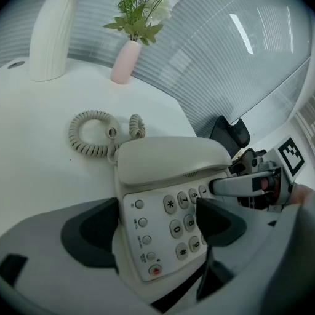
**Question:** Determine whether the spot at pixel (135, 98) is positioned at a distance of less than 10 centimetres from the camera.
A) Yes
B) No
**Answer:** B) No

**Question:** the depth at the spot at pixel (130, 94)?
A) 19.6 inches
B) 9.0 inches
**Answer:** B) 9.0 inches

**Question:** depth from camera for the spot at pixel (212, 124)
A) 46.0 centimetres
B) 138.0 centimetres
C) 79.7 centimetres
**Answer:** C) 79.7 centimetres

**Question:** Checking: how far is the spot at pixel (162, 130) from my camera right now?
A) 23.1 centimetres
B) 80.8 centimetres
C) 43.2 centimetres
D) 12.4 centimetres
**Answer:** A) 23.1 centimetres

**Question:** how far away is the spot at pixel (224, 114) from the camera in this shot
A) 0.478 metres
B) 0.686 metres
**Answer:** B) 0.686 metres

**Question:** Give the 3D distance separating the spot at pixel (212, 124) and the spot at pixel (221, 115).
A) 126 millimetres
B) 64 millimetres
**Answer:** A) 126 millimetres

